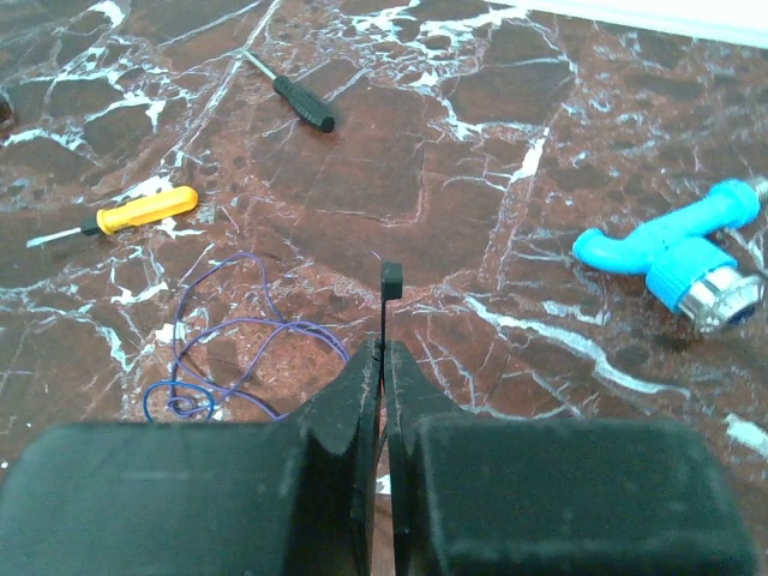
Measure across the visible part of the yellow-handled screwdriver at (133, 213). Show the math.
Actual span ~ 13.5 cm
Endpoints: (26, 245), (197, 195)
Span in the image = sqrt((197 - 26)**2 + (245 - 195)**2) = 178 px
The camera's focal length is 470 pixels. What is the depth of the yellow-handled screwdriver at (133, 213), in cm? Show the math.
Depth = focal length * actual span / span in the image = 470 * 13.5 / 178 = 35.6 cm
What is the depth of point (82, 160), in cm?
40.3
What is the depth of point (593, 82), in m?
0.34
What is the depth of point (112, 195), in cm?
37.6
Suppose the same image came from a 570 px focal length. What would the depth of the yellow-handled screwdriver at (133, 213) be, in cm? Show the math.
Depth = focal length * actual span / span in the image = 570 * 13.5 / 178 = 43.2 cm
